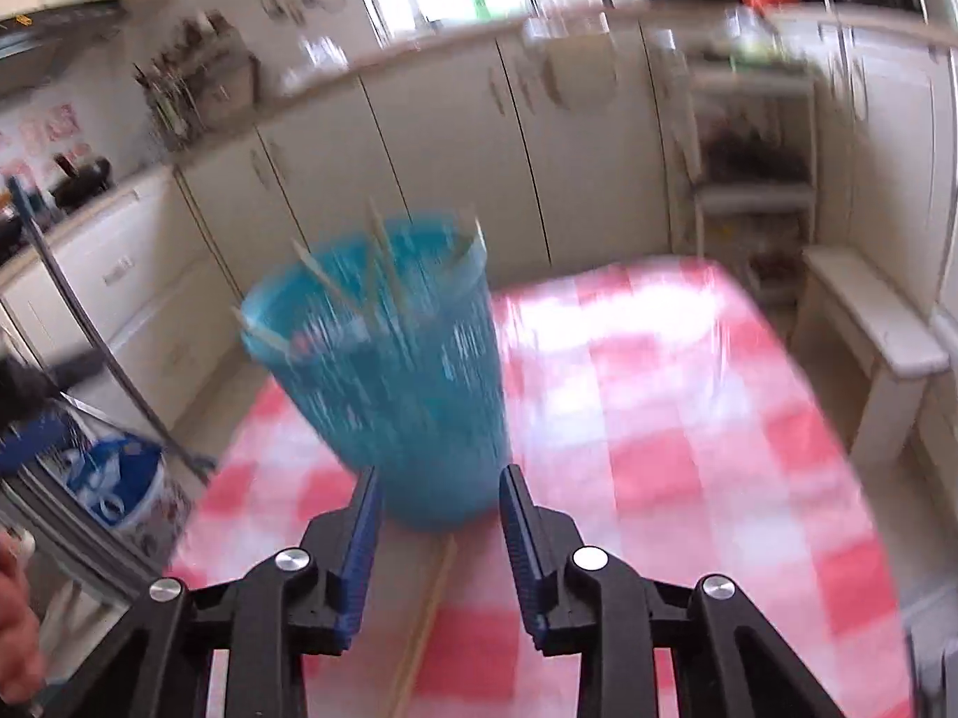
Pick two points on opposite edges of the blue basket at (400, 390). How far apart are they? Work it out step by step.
Physical size ≈ 17.8 cm
Edges: (357, 237), (392, 514)
Size in the image = sqrt((392 - 357)^2 + (514 - 237)^2) = 279 px
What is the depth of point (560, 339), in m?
0.37
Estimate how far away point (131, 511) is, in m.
0.62
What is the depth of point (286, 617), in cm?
6.2
